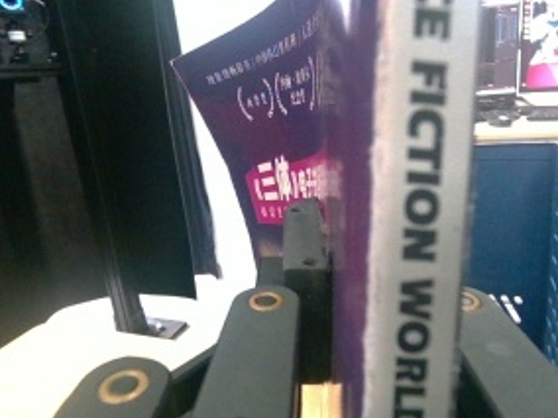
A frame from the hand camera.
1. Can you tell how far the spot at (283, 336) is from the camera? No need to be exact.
6 cm
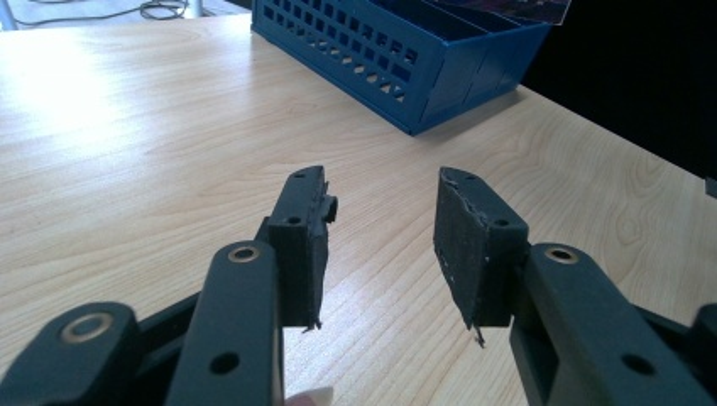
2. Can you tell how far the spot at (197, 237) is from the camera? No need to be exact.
21 cm
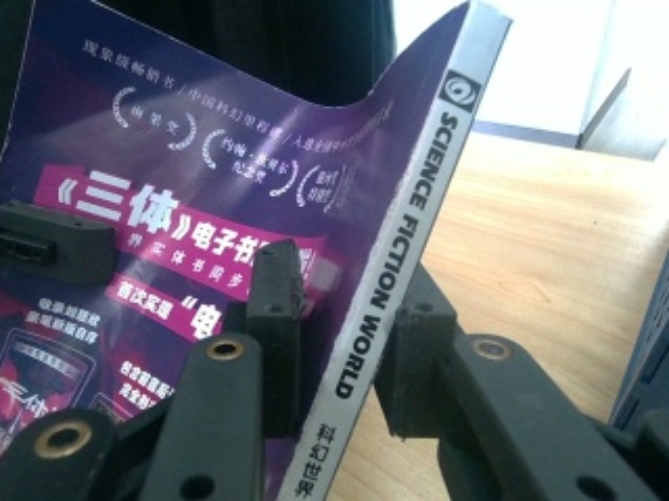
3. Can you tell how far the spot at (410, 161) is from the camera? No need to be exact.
7 cm
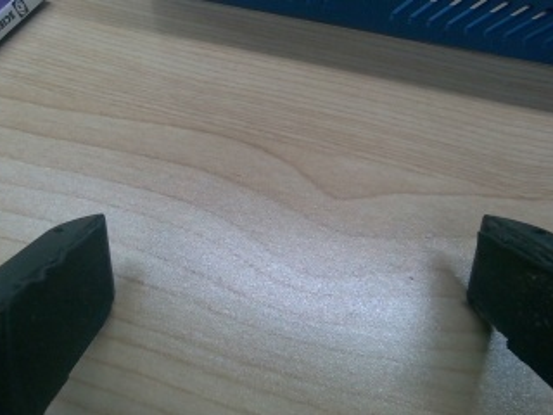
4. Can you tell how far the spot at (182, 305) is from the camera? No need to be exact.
9 cm
